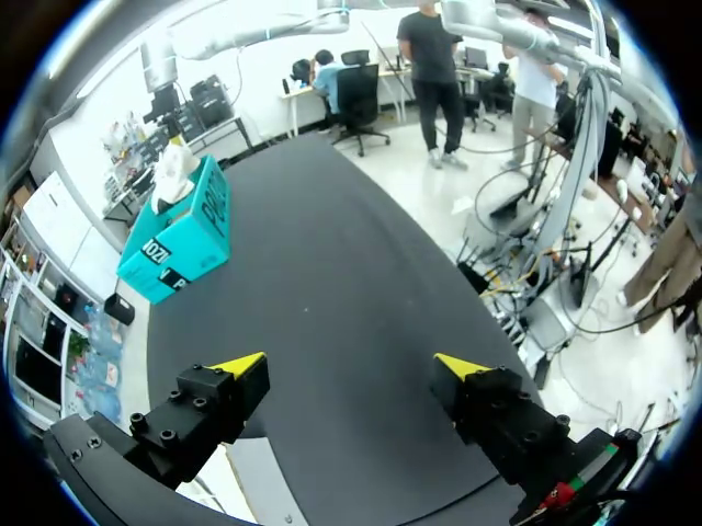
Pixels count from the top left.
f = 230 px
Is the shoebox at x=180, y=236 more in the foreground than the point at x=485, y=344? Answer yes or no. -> No.
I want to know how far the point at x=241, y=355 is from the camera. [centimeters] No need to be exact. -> 35 centimeters.
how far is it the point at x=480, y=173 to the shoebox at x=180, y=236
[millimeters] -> 2210 millimeters.
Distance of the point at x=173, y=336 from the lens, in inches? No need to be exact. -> 15 inches.
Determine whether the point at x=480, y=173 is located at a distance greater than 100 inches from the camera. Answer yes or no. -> No.
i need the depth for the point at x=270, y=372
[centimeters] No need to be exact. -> 33 centimeters.
